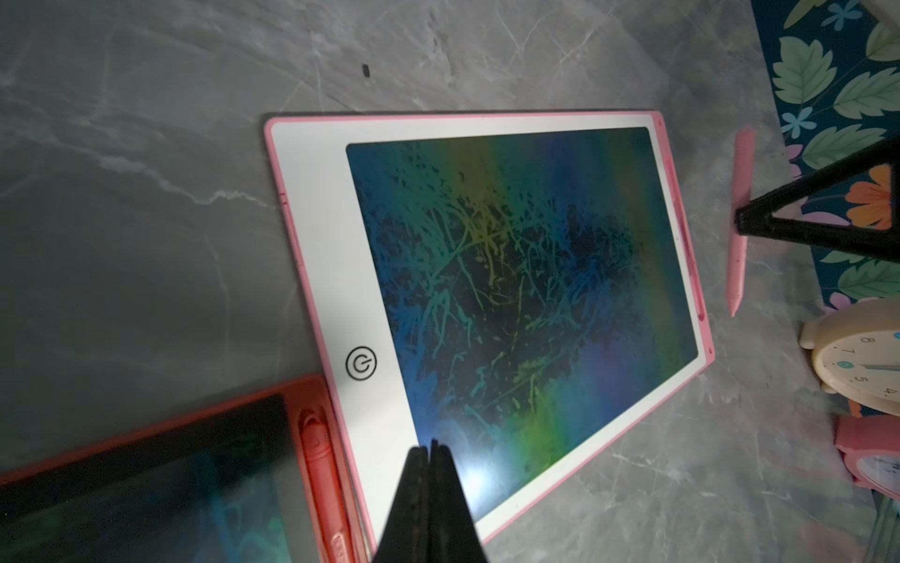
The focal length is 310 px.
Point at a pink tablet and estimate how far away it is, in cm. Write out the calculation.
Pixel: (492, 241)
Edge pixels: (460, 114), (551, 489)
Size in the image = √((551 − 460)² + (489 − 114)²) = 386 px
True size ≈ 19.0 cm
Distance from the camera = focal length × true size ÷ size in the image = 310 × 19.0 ÷ 386 = 15.3 cm
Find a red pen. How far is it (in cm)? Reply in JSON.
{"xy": [314, 430], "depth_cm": 11.8}
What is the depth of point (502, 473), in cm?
15.4
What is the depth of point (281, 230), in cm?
12.1
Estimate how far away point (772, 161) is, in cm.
34.4
